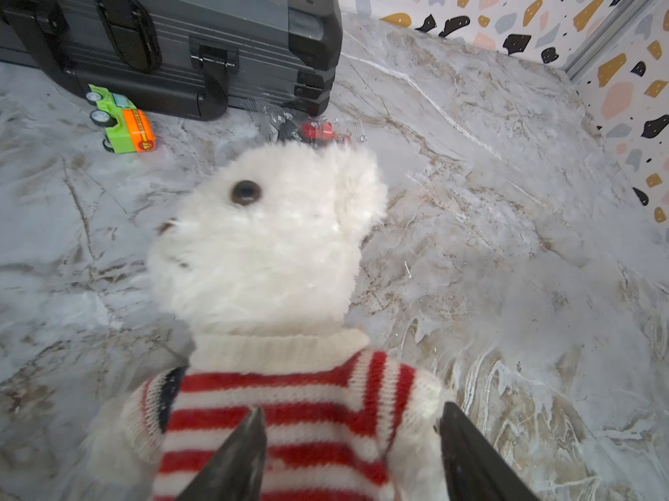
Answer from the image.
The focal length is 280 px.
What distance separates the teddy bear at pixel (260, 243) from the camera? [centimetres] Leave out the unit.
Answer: 14.2
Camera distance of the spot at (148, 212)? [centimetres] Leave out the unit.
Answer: 24.4
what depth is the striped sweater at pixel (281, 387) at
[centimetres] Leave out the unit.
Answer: 12.7
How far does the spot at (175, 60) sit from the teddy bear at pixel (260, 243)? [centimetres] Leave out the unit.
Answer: 20.9
